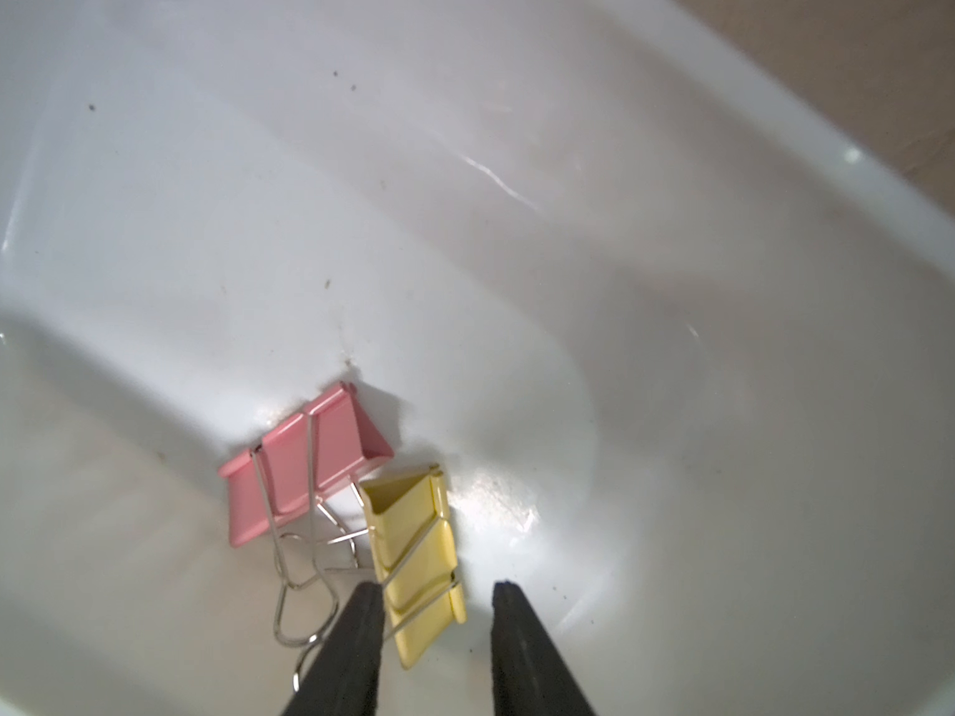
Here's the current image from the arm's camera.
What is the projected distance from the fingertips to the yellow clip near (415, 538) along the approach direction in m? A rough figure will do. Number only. 0.03
